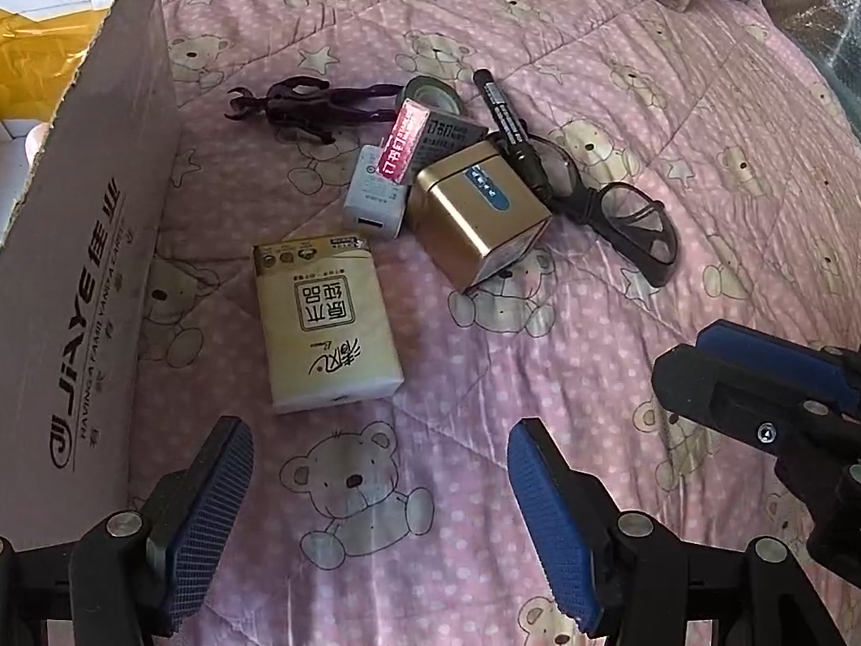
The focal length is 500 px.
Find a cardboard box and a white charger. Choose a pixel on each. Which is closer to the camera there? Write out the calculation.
Cardboard box: pixel (71, 305), depth ≈ 14.2 cm
White charger: pixel (374, 199), depth ≈ 24.4 cm
Compare the depths: 14.2 < 24.4
Answer: cardboard box
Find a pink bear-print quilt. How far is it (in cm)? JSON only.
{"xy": [662, 87], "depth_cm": 36.2}
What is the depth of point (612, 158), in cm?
30.5
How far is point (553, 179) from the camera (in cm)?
28.0
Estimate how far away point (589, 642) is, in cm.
17.9
